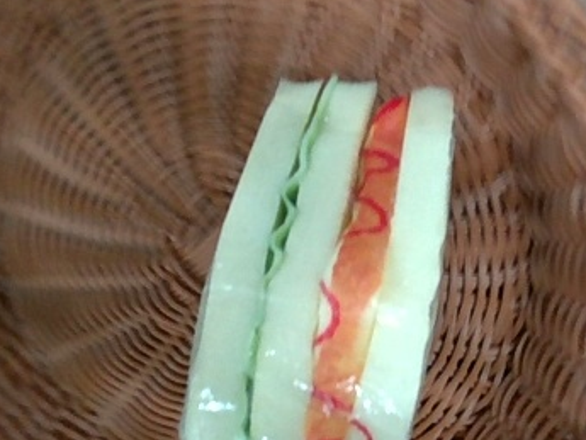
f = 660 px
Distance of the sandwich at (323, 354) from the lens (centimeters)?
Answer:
13.8 cm.
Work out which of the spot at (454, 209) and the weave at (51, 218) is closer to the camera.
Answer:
The spot at (454, 209).
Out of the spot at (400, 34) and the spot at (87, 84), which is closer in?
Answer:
The spot at (400, 34).
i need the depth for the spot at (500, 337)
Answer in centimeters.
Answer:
23.0 cm.
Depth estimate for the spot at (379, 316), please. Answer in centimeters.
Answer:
14.2 cm.
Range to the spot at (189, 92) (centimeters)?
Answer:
24.2 cm.
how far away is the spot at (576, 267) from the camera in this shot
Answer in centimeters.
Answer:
19.2 cm.
